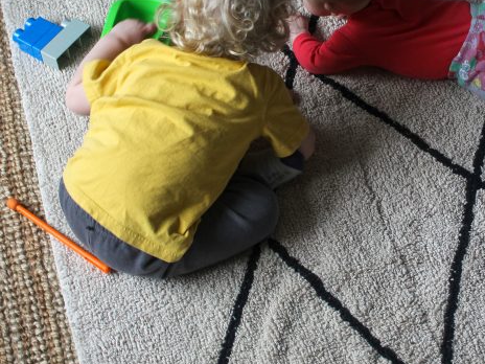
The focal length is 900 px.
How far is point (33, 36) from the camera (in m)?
1.251
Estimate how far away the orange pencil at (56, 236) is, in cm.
110.7
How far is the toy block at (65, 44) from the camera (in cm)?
124.2
